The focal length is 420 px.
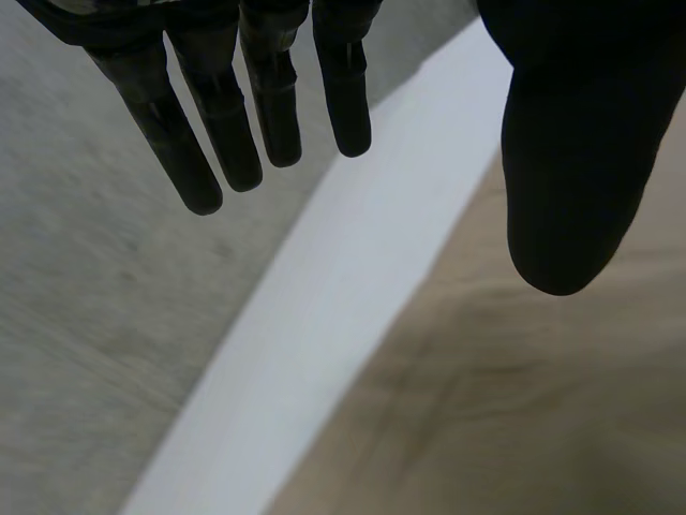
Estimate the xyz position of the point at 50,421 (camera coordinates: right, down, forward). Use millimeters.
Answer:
(-307, 168, 437)

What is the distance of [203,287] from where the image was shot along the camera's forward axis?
579 millimetres

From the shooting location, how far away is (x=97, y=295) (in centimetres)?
49.5

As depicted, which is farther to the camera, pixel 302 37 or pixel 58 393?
pixel 302 37

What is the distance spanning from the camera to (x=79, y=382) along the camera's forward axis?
0.461 meters

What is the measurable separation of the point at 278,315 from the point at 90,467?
255 mm

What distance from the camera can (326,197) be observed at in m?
0.660

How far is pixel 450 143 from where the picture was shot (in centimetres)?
41.7

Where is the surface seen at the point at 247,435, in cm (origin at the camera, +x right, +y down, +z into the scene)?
(-8.2, 14.8, 35.6)

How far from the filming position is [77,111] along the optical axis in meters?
0.536

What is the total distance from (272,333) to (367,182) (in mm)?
229

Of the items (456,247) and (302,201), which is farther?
(302,201)

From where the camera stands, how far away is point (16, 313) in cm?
44.4

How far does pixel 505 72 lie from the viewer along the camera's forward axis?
0.437m

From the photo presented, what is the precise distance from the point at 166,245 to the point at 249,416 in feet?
0.957

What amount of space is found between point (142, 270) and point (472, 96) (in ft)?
1.473

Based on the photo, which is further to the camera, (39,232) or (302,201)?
(302,201)

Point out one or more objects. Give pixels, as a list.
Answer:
- cloth (513,409)
